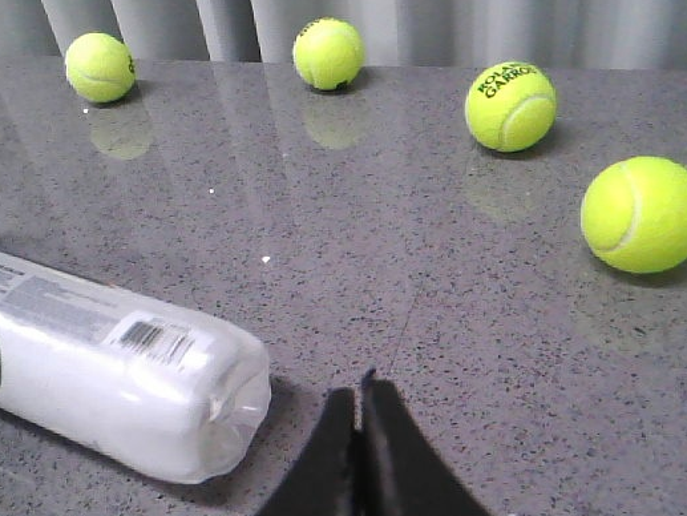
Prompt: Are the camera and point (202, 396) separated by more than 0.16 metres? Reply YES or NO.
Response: YES.

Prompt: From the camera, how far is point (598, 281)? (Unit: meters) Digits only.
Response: 0.371

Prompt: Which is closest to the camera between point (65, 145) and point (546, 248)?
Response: point (546, 248)

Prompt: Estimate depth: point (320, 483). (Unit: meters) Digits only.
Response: 0.082

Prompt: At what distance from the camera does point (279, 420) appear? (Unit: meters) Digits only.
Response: 0.317

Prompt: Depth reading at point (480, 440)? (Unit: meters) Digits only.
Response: 0.295

